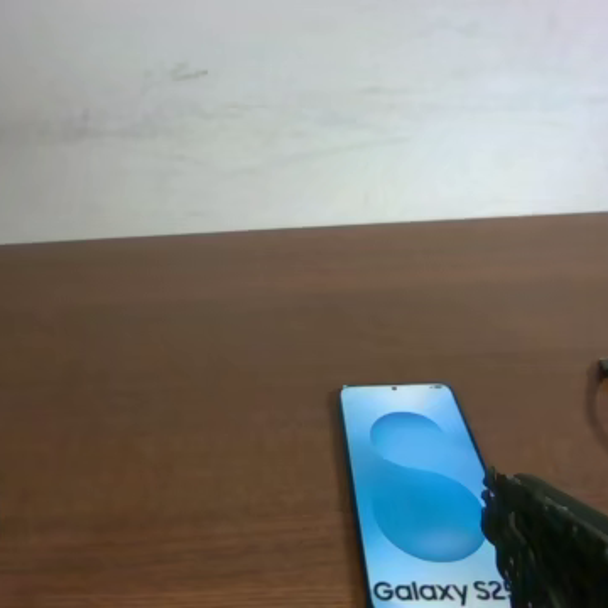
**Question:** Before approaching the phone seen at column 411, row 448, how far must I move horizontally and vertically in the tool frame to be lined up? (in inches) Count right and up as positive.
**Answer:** [+3.7, -5.7]

